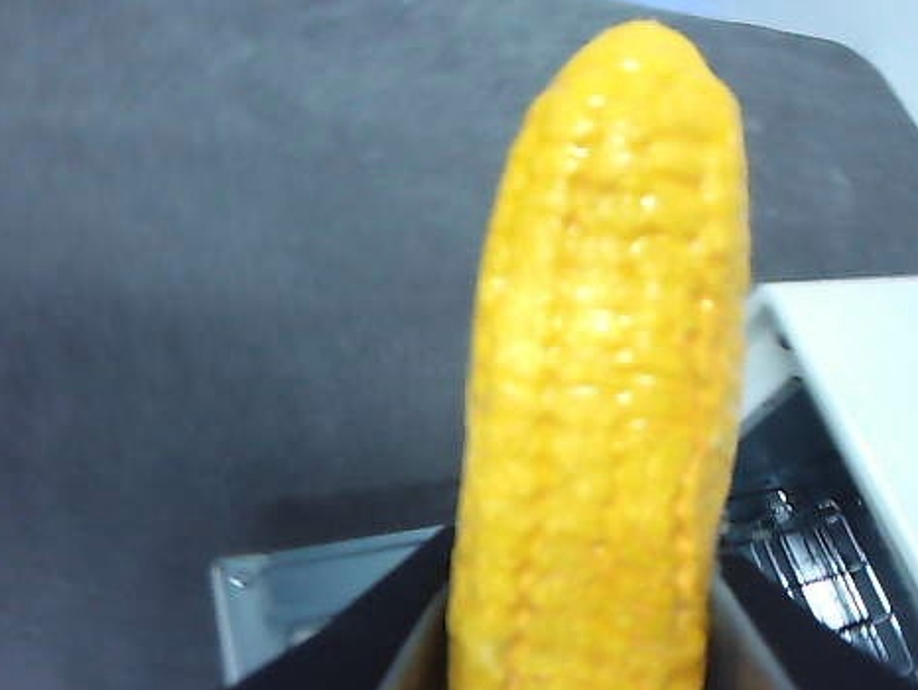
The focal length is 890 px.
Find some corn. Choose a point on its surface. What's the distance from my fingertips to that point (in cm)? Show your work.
Where the fingertips would meet: pixel (576, 547), depth ≈ 13.4 cm
Corn: pixel (601, 478), depth ≈ 9.4 cm
Forward = object depth − fingertip depth = 9.4 − 13.4 = -4.0 cm
Right of the fingertips ≈ 0.3 cm
Down from the fingertips ≈ -1.5 cm
Total distance = √(forward² + right² + down²) = √((-4.0)² + 0.3² + (-1.5)²) = 4.3 cm
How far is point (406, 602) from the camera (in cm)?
10.1
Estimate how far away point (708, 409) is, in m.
0.097
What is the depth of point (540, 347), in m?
0.095
